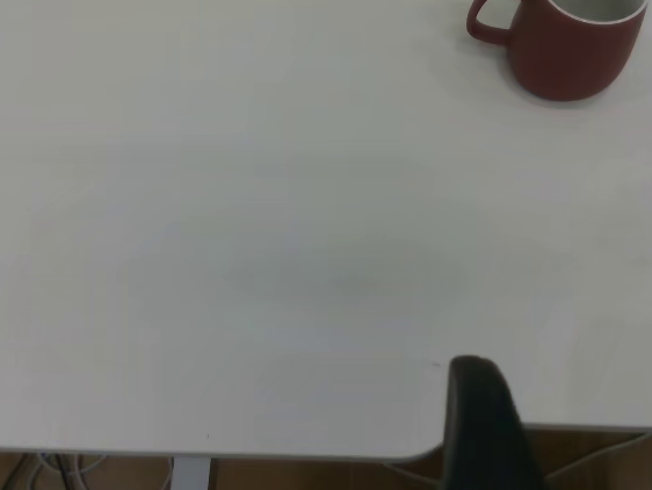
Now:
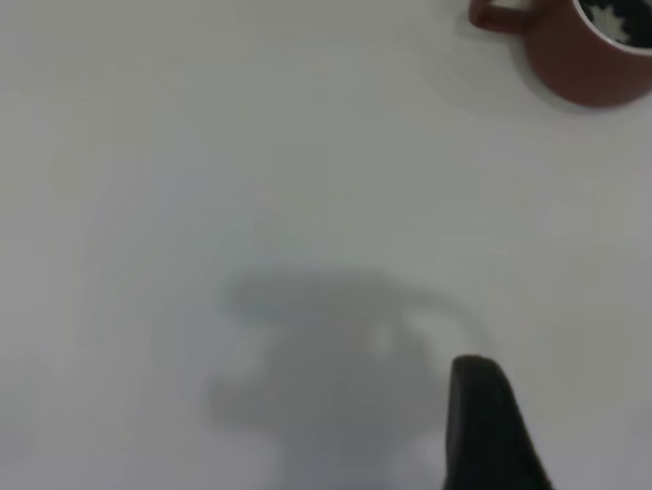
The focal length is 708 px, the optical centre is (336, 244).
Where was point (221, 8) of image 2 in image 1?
[281, 14]
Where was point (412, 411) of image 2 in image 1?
[399, 306]
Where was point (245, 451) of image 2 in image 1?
[250, 321]
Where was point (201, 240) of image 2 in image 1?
[239, 161]
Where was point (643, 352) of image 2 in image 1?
[598, 280]
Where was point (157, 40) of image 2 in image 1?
[229, 27]
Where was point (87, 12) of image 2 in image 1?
[180, 5]
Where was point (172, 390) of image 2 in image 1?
[195, 267]
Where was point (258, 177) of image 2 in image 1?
[292, 122]
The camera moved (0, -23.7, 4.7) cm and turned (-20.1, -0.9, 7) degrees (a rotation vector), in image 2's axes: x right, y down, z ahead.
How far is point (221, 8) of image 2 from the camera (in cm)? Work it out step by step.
Match in image 1: (281, 14)
Lens distortion: small
Without the rotation = (281, 14) rotated by (20.1, 0.9, -7) degrees = (232, -299)
Shift in y = -299 − 8 = -307 px
Pixels from centre = -299 − 244 = -543 px
Depth = (focal length × move down − pixels from centre × move ahead) ÷ shift = (708 × (-23.7) − (-543) × 4.7) ÷ (-307) = (-16779.6 − (-2552.1)) ÷ (-307) = -14227.5 ÷ (-307) = 46.3 cm
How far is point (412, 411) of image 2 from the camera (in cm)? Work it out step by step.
Match in image 1: (399, 306)
Lens distortion: small
Without the rotation = (399, 306) rotated by (20.1, 0.9, -7) degrees = (404, 44)
Shift in y = 44 − 411 = -367 px
Pixels from centre = 44 − 244 = -200 px
Depth = (focal length × move down − pixels from centre × move ahead) ÷ shift = (708 × (-23.7) − (-200) × 4.7) ÷ (-367) = (-16779.6 − (-940)) ÷ (-367) = -15839.6 ÷ (-367) = 43.2 cm
